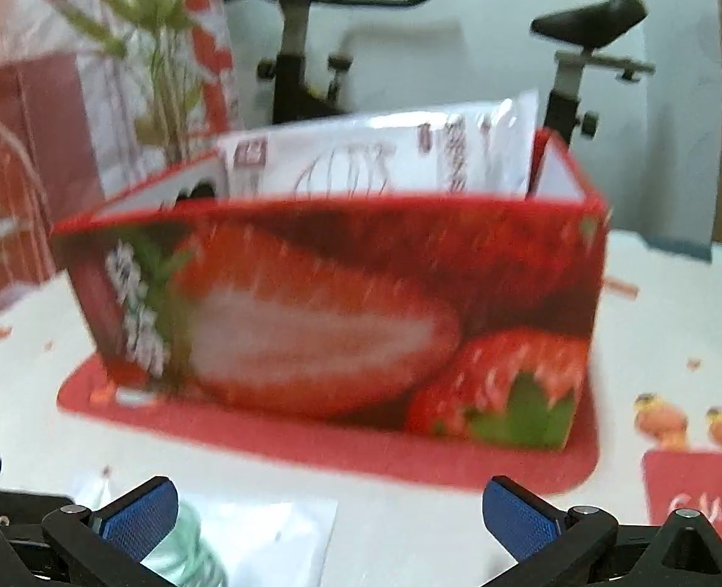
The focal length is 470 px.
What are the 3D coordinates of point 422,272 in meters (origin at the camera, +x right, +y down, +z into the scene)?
(0.025, -0.009, 0.191)

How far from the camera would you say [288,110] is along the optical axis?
0.99 m

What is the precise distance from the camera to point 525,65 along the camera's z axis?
1.02 m

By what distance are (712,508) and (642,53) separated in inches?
45.03

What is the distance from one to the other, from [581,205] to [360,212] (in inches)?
3.39

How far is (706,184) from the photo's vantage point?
0.61 meters

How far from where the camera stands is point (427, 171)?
35.4cm

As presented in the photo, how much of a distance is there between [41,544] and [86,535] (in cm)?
1.2

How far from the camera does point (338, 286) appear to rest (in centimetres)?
20.6

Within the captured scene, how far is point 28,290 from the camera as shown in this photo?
1.663 ft

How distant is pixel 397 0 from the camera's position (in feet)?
3.25

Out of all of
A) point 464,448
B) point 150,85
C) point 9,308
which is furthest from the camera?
point 150,85

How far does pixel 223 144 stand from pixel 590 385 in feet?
1.16

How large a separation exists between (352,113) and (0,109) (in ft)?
3.04

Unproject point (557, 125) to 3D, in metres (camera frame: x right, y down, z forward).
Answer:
(0.382, -0.340, 0.824)

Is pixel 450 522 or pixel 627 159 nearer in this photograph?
pixel 450 522

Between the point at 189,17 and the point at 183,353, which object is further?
the point at 189,17

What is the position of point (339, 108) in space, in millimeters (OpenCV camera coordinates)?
(-41, -405, 972)

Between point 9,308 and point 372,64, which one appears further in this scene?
point 372,64

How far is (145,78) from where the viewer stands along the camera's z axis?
66.3cm

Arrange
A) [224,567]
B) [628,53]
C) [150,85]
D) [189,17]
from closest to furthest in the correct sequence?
[224,567] → [150,85] → [189,17] → [628,53]

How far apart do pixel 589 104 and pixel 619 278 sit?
0.85 metres

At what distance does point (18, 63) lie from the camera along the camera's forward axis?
1.431 feet
